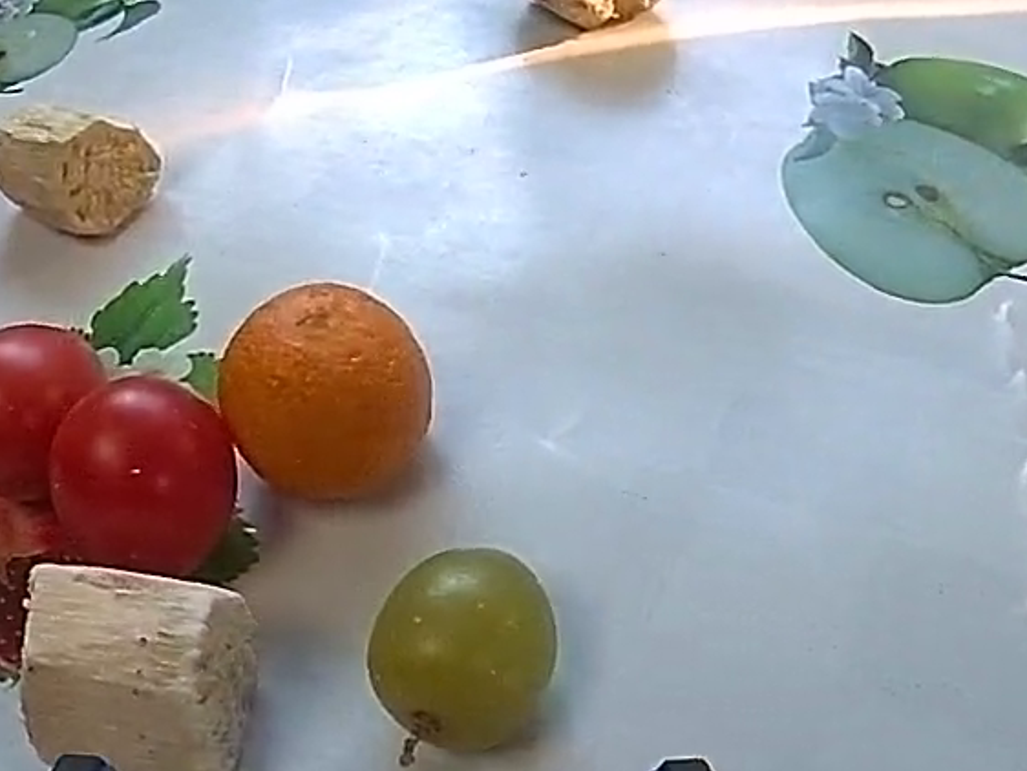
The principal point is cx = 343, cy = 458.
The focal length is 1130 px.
Prompt: What is the position of the green grape expressed in the camera frame? Axes: x right, y down, z forward. Answer in millimetres.
Response: (11, 21, 146)

Prompt: pos of the pale chunk relative to cam, x right, y down, z forward, in millimetres
Response: (-32, 25, 147)

